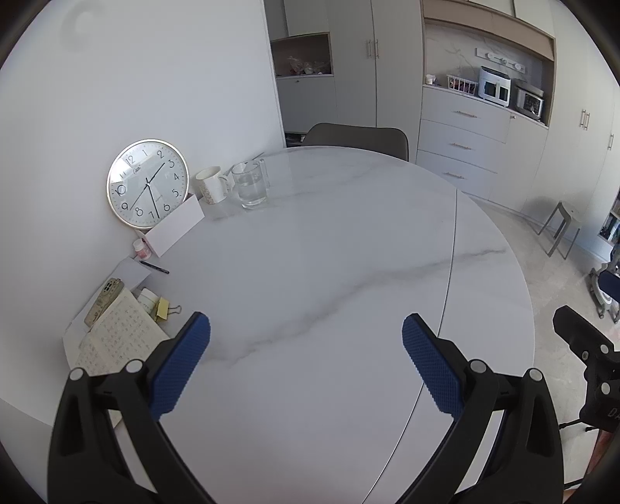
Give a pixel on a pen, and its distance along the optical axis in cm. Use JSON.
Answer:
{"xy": [154, 266], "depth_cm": 54.1}

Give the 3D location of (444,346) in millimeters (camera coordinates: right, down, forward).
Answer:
(56, 37, 80)

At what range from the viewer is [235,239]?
58.3 cm

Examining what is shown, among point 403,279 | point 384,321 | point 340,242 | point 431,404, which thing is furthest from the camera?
point 340,242

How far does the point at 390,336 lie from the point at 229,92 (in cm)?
89.3

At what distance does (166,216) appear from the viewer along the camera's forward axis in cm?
55.6

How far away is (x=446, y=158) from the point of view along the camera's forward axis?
1.678 metres

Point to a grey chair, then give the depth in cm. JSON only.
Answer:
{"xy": [357, 138], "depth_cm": 88.1}

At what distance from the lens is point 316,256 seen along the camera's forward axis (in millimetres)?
514

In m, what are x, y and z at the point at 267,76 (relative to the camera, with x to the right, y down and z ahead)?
(-0.161, -0.760, 0.812)

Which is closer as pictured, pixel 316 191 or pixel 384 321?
pixel 384 321

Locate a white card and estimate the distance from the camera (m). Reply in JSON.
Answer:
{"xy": [176, 229], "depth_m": 0.598}

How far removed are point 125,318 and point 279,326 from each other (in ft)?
1.111

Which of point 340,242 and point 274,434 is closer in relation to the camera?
point 274,434

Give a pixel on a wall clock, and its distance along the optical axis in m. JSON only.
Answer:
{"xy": [147, 182], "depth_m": 0.536}

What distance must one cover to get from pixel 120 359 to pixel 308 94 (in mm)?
2334

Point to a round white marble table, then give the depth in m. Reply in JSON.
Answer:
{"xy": [329, 271], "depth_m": 0.480}

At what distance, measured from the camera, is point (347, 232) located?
554 millimetres

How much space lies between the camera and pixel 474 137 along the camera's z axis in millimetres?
1407

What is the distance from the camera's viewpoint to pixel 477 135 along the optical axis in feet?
4.501

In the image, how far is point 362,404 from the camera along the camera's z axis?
299mm

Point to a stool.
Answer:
(560,229)

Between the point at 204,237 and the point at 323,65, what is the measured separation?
6.799 feet
